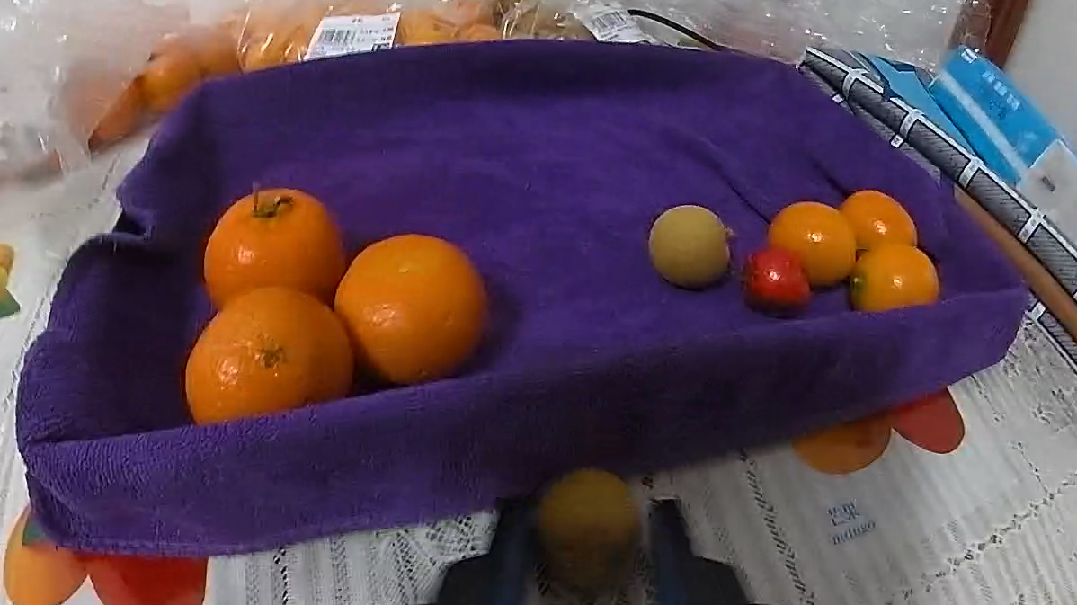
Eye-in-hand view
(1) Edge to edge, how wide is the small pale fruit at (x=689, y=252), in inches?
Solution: ~1.0 inches.
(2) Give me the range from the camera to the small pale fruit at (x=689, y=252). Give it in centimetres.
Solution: ~16.8 centimetres.
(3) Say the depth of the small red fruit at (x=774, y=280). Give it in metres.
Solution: ~0.169 metres.
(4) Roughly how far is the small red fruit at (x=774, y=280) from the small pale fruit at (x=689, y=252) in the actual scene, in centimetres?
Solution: ~2.9 centimetres.
